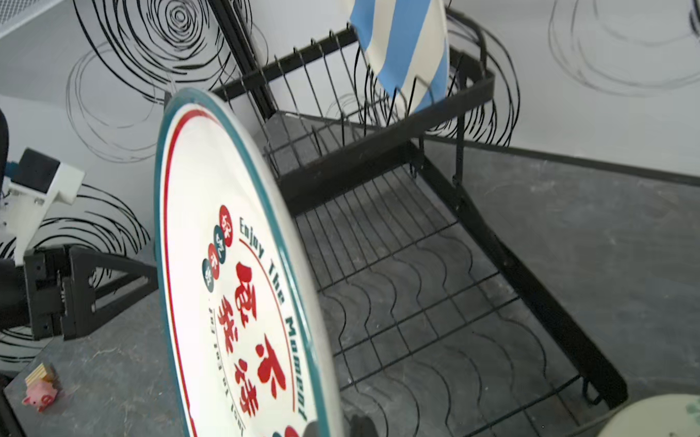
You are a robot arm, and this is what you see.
Report the depth value at the red-character plate near x=228, y=306. Answer in a sentence. Answer: The red-character plate near x=228, y=306 has a depth from the camera of 16.7cm.
distance camera the dish rack near x=545, y=306
Answer in a sentence. Answer: Along the camera's viewing axis, the dish rack near x=545, y=306 is 35.5cm out.
I'd like the distance from the camera to the spot at pixel x=617, y=195. Answer in a sentence. Answer: Relative to the camera, the spot at pixel x=617, y=195 sits at a depth of 47.3cm.
how much farther is the spot at pixel x=277, y=50 compared to the spot at pixel x=200, y=187
Answer in a sentence. Answer: Relative to the spot at pixel x=200, y=187, the spot at pixel x=277, y=50 is further back by 62.3cm.
How far off is the spot at pixel x=629, y=197 from whoever took this picture? Answer in a sentence. Answer: In this image, the depth of the spot at pixel x=629, y=197 is roughly 46.8cm.
need distance the red-character plate near x=228, y=306 to the dish rack near x=545, y=306
Answer in a sentence. Answer: The straight-line distance between the red-character plate near x=228, y=306 and the dish rack near x=545, y=306 is 32.2cm.
What is the depth value of the spot at pixel x=82, y=164? Answer in a sentence. Answer: The spot at pixel x=82, y=164 has a depth from the camera of 60.6cm.
Please tell me the depth of the spot at pixel x=119, y=421 as seen from the camera. Answer in a sentence. Answer: The distance from the camera to the spot at pixel x=119, y=421 is 43.9cm.
